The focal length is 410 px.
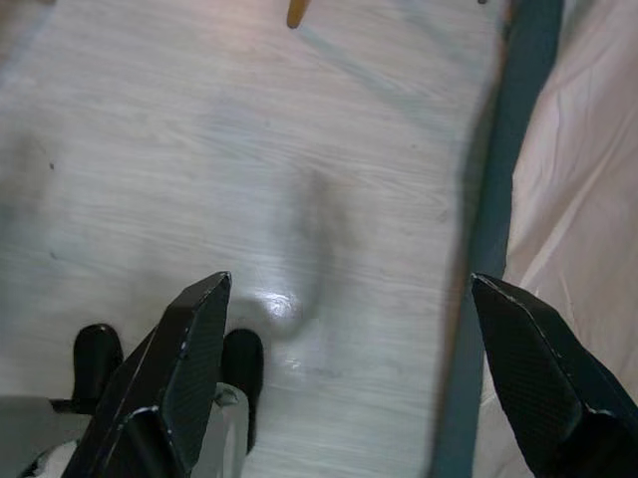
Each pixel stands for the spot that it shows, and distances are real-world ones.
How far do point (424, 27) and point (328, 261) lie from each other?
17.18 inches

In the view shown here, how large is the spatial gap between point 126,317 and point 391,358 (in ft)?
1.405

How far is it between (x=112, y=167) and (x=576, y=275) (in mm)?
652

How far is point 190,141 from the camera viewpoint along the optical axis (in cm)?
66.2

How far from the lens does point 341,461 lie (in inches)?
25.12

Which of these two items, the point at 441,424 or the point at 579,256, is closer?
the point at 579,256

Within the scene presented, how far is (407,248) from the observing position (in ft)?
2.207

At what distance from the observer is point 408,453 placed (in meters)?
0.644

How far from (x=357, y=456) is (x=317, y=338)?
0.653 ft

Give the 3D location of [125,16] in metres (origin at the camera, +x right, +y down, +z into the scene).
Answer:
(-0.322, -0.359, 0.662)

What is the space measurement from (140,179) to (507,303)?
26.05 inches

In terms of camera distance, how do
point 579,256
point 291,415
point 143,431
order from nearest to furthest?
1. point 143,431
2. point 579,256
3. point 291,415

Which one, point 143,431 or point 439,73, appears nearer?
point 143,431

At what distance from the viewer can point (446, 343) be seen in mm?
665

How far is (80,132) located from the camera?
0.656m

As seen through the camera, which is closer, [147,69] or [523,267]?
[523,267]

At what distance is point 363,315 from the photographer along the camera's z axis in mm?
657

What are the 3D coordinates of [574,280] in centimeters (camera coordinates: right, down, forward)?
(21.1, 3.9, 33.2)

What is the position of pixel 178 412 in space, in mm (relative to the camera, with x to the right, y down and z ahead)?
(-25, 32, 71)

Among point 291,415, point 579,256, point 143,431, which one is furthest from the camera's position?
point 291,415

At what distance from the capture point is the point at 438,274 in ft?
2.209

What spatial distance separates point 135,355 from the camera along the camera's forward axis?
75 millimetres

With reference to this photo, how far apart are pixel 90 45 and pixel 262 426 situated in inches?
26.89
